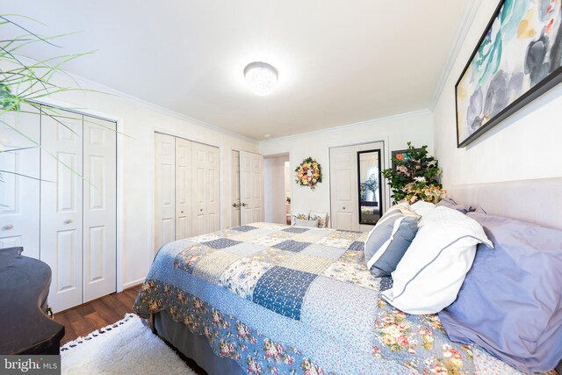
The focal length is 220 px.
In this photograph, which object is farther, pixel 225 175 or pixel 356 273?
pixel 225 175

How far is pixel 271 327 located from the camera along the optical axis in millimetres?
1074

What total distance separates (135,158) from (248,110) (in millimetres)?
1608

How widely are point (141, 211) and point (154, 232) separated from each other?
13.9 inches

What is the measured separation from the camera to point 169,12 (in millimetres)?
1477

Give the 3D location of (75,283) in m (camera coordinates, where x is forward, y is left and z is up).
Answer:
(2.27, 2.17, -1.01)

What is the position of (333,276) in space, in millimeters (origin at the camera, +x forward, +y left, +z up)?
(1199, -291, -494)

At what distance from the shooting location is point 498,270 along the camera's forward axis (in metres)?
0.74

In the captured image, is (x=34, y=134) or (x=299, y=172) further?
(x=299, y=172)

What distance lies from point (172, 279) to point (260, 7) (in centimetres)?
199

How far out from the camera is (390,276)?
116 centimetres

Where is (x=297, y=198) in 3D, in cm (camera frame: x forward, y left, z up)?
(443, -33, -22)

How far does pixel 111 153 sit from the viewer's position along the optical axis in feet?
8.35

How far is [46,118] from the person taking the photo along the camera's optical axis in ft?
6.93

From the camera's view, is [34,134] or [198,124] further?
[198,124]

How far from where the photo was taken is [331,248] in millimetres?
1692

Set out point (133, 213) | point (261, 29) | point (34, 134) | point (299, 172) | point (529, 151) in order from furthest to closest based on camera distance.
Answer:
point (299, 172) > point (133, 213) > point (34, 134) > point (261, 29) > point (529, 151)

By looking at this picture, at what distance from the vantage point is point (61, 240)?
2193mm

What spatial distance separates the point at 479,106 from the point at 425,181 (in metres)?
1.27

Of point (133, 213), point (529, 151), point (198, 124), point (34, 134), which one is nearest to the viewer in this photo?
point (529, 151)

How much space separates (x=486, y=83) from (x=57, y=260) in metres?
3.82

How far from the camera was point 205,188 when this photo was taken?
3635 millimetres

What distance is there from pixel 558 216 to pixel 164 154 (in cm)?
357
